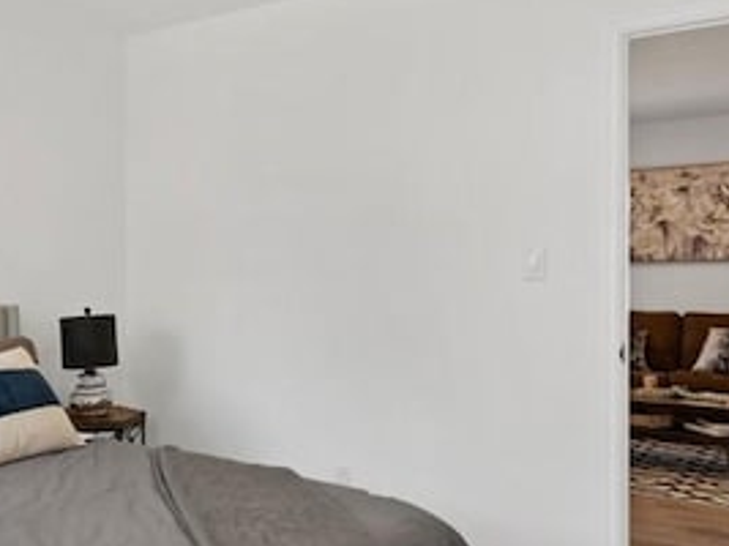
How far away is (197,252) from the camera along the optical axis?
4211mm

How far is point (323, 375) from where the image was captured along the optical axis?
3874 mm

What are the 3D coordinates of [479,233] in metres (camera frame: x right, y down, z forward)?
(0.43, -0.15, 3.52)

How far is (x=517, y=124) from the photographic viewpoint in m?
3.45

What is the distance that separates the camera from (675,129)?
730cm

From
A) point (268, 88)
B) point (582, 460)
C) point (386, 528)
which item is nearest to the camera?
point (386, 528)

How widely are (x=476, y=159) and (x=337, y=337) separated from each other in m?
0.96

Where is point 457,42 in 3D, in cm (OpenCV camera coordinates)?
(35, -91, 358)

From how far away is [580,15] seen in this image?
334cm

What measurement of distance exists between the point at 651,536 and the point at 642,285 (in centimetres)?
360

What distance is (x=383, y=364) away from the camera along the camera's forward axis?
372 centimetres

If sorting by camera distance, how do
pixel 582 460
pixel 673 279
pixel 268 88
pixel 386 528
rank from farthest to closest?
pixel 673 279, pixel 268 88, pixel 582 460, pixel 386 528

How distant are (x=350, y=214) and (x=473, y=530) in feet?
4.58

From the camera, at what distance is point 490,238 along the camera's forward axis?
11.5ft

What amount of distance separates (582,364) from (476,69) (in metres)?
1.21

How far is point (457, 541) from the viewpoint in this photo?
8.04ft

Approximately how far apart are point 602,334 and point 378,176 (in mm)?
1116

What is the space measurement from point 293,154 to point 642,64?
2497mm

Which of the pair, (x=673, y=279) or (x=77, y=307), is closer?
(x=77, y=307)

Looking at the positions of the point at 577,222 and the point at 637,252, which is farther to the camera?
the point at 637,252

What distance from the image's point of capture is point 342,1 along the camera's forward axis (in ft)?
12.6

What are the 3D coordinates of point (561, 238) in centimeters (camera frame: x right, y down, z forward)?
(70, -12, 335)

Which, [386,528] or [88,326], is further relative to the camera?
[88,326]
